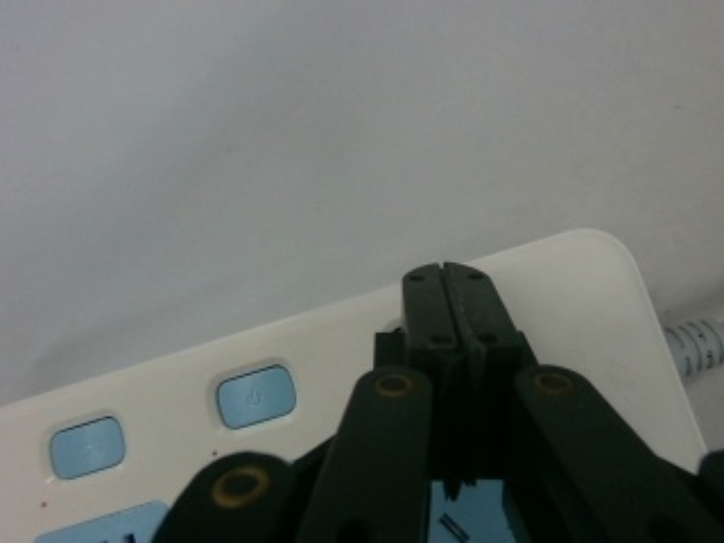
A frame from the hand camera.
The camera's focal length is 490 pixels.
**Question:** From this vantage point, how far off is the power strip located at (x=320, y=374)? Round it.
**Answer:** 12 centimetres.

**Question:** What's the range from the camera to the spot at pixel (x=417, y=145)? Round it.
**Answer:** 15 centimetres.

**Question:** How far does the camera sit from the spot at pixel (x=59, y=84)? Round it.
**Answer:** 17 centimetres.

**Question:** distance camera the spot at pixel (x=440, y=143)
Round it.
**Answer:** 15 centimetres.

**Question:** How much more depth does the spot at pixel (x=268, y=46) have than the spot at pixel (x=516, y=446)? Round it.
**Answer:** 9 centimetres.

